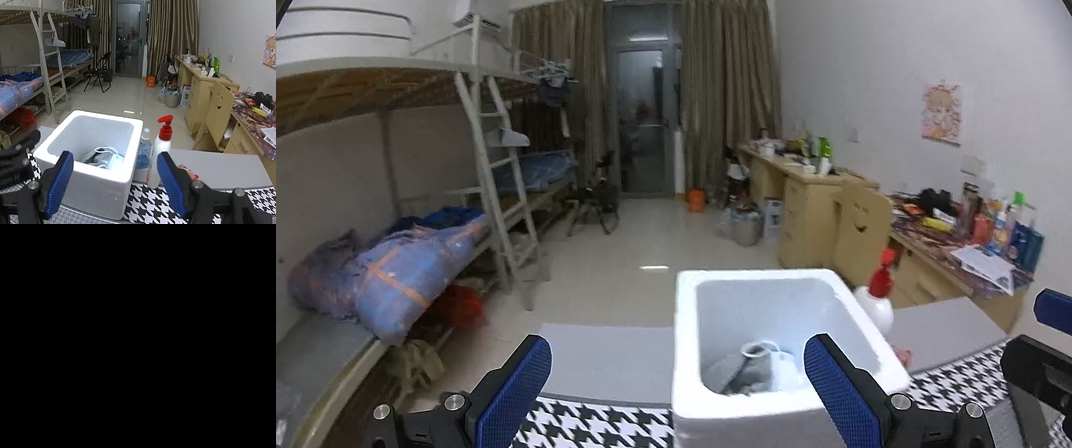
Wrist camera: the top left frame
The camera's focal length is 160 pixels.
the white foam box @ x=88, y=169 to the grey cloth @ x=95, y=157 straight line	151 millimetres.
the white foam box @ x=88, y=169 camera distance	217 millimetres.
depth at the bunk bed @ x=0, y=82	1041 millimetres.
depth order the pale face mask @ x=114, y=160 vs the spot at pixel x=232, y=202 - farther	The pale face mask @ x=114, y=160.
